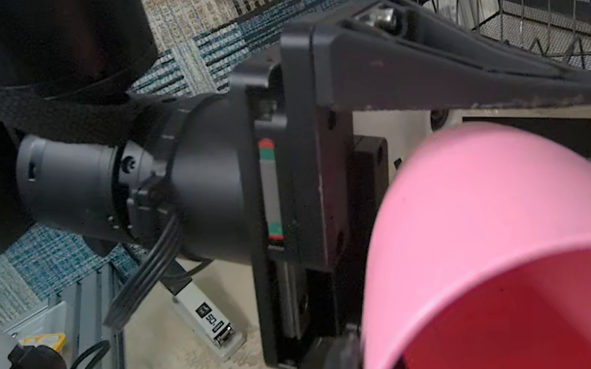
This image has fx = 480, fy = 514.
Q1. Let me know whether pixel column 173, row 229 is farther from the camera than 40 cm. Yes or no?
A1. No.

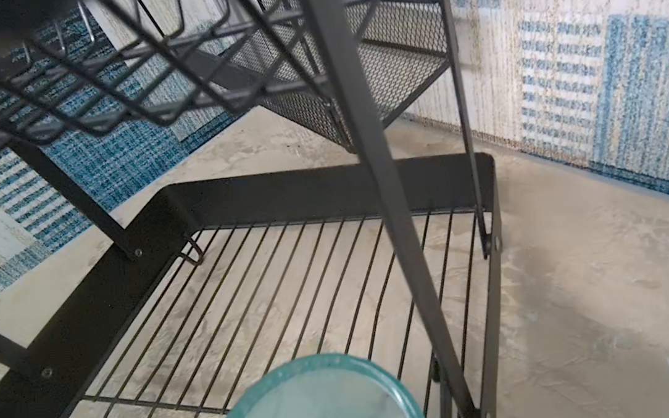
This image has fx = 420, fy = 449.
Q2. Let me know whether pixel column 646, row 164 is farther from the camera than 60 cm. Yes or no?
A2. No.

